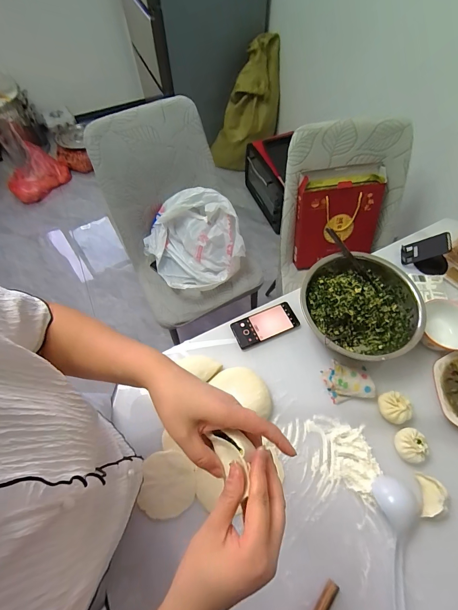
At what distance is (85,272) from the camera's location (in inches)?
73.16

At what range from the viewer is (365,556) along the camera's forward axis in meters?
0.549

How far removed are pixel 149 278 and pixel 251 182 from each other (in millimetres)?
1165

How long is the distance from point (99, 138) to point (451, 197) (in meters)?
1.354

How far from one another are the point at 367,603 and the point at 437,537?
0.625ft

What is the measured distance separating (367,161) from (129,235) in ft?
2.835

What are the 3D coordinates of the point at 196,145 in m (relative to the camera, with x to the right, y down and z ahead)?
(-0.113, -0.559, 1.057)

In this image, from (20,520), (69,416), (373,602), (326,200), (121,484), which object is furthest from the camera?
(326,200)

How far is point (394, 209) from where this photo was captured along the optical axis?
1102 millimetres

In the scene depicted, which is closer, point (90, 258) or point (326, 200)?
point (326, 200)

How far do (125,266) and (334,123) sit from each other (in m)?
1.461

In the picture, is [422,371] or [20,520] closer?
[20,520]

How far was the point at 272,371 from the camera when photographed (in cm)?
72.6

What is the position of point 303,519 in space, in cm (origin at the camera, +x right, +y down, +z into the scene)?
(14.2, 41.2, 58.0)

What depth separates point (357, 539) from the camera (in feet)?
1.844

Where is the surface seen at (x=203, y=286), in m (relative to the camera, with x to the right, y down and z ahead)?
(-0.091, -0.068, 1.085)

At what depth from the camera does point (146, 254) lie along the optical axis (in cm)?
119.4

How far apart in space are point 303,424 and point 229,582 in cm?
44.2

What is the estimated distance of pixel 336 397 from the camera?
67.4 cm

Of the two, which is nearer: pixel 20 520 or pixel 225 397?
pixel 20 520

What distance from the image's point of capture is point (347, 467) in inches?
24.17

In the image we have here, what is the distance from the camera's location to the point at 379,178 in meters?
1.011

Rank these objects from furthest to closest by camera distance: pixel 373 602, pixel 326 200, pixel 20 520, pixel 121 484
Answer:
pixel 326 200, pixel 373 602, pixel 121 484, pixel 20 520
